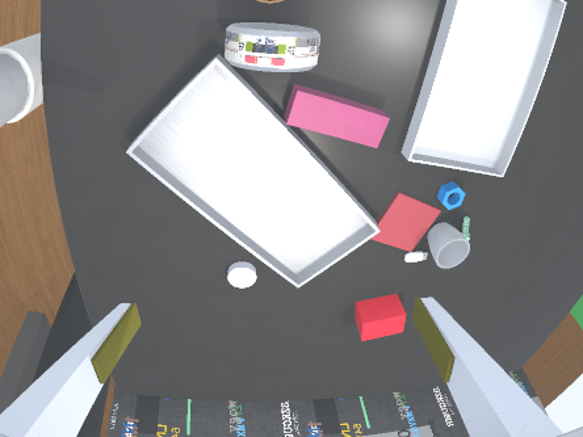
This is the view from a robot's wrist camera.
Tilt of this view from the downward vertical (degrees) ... 36
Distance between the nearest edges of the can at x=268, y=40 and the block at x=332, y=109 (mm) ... 29
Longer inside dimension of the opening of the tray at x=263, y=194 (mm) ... 285
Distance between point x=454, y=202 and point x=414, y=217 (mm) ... 61
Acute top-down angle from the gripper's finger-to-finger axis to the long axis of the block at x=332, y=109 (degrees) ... 19
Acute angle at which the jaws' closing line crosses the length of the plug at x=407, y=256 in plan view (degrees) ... 3
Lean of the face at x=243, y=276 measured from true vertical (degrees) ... 90
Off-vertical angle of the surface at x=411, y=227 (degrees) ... 90
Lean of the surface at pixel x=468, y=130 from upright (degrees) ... 90
